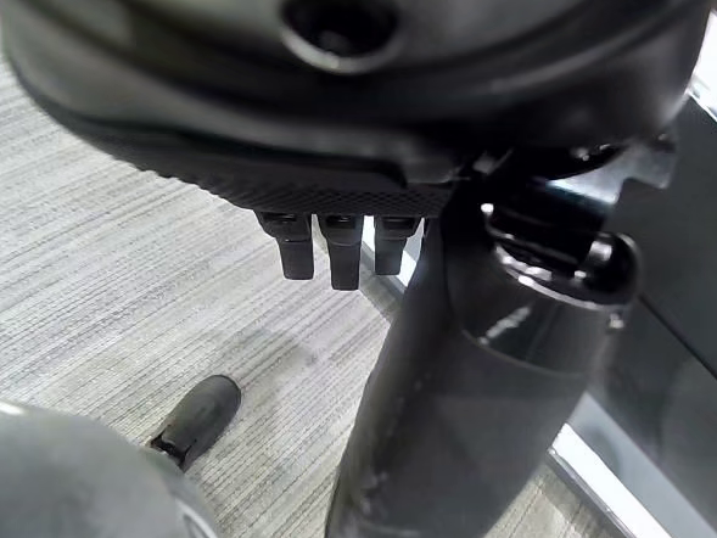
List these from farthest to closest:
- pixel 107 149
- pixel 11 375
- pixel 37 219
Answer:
pixel 37 219, pixel 11 375, pixel 107 149

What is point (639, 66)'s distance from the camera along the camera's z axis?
0.142 feet

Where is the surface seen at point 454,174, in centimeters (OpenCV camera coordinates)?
(1.6, -1.6, 6.1)

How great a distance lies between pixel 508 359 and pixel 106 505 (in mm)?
191

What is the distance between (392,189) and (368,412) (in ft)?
0.141

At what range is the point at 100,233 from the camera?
0.568 m

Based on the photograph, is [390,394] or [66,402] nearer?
[390,394]

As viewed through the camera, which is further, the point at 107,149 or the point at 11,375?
the point at 11,375

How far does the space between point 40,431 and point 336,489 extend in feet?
0.525

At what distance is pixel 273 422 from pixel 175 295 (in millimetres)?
231

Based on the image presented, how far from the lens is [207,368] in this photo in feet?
1.729

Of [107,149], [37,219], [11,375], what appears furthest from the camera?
[37,219]

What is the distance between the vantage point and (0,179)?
22.40 inches

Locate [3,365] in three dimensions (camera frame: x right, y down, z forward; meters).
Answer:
(-0.438, 0.120, 0.483)

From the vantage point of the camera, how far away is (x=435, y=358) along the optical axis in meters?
0.057

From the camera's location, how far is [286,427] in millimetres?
519

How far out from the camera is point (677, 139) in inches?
9.97

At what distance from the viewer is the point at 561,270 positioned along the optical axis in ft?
0.176

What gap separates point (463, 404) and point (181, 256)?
1.950 feet

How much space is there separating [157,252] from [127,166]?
15.6 cm

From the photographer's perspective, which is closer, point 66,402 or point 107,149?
point 107,149

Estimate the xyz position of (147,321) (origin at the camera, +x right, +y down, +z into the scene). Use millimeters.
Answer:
(-290, 75, 535)

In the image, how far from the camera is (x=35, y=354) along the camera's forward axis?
1.623 ft
